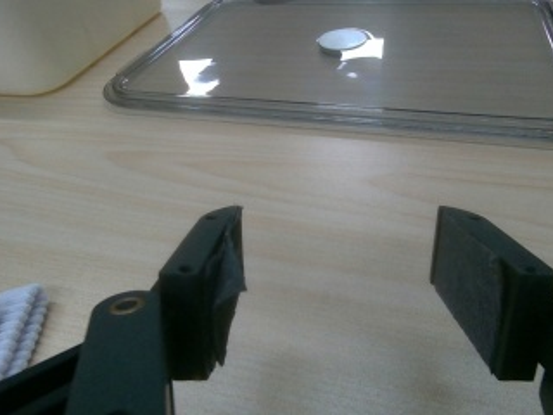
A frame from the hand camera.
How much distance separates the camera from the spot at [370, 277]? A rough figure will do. about 17cm
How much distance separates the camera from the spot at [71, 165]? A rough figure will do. about 26cm
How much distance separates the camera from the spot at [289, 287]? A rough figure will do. about 17cm
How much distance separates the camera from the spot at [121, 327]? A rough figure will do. about 6cm
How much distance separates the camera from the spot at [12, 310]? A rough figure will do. about 17cm
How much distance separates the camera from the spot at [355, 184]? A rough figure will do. about 21cm
